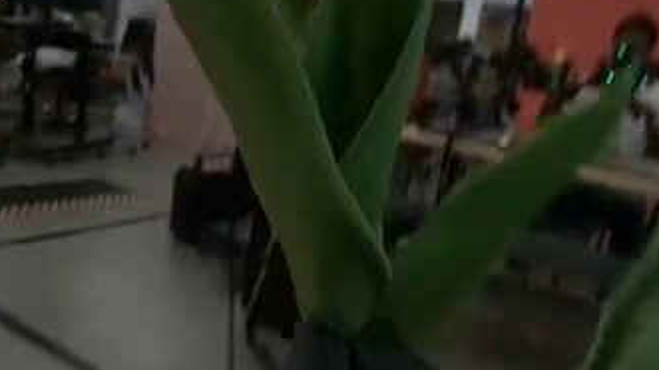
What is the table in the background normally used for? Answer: It is normally used for working at or putting things on.
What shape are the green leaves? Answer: They are long and narrow, tapering toward the tip.
Taking depth into account, what's the distance between the spot at pixel [24, 329] and the spot at [333, 285]? Report lengths in feet. Leave out the unit. Answer: 7.7
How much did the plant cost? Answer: Can't tell from the photo.
